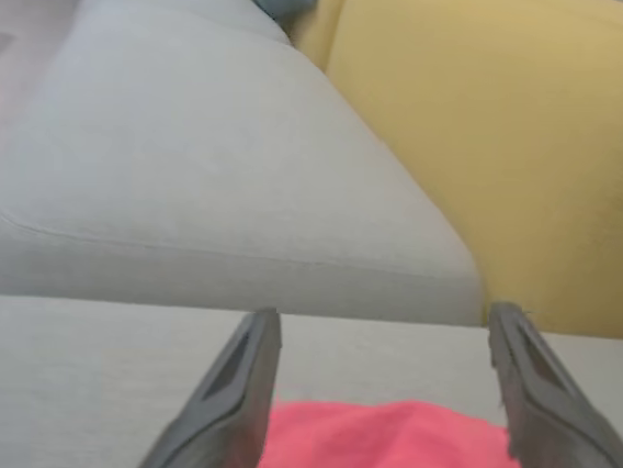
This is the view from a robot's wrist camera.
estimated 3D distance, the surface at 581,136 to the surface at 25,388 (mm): 580
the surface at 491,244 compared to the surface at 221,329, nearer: surface at 221,329
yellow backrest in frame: YES
